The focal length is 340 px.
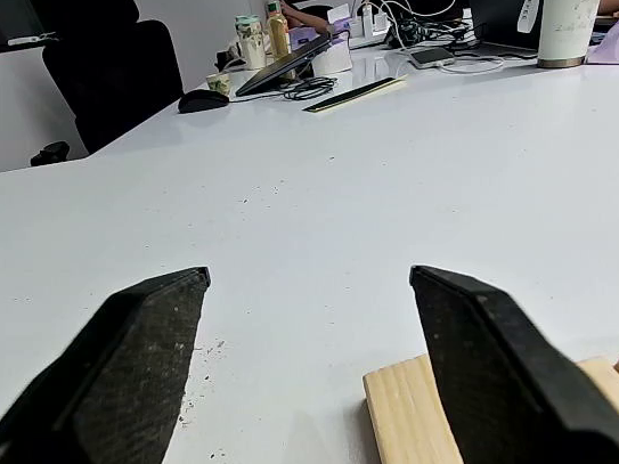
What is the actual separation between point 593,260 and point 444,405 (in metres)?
0.180

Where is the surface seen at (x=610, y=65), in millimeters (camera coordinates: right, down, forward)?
(433, -239, 521)

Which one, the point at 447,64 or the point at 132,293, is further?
the point at 447,64

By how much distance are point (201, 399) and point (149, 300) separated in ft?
0.367

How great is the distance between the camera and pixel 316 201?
328 mm

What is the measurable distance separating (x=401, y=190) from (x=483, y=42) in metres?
0.722

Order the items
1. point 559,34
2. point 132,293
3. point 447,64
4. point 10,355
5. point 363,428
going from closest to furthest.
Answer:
point 132,293 → point 363,428 → point 10,355 → point 559,34 → point 447,64

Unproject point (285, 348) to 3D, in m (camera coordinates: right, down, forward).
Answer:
(-0.013, 0.062, 0.179)

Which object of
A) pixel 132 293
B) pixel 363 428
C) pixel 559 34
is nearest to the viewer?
pixel 132 293

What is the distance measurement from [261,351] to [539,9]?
643mm

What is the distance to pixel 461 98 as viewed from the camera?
1.695ft

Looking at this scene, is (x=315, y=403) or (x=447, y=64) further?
(x=447, y=64)

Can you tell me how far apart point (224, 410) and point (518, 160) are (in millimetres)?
317

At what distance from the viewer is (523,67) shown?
600 millimetres

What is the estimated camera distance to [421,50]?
894mm

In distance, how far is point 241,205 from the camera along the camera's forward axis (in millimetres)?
343

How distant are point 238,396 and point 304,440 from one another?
0.126 feet

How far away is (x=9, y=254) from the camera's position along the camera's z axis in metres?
0.315

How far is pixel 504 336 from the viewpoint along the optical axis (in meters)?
0.060

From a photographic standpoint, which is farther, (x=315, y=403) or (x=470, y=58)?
(x=470, y=58)

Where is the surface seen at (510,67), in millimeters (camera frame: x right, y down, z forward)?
(340, -278, 618)

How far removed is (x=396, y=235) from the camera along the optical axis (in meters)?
0.257

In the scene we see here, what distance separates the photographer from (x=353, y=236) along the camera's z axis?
0.869 ft
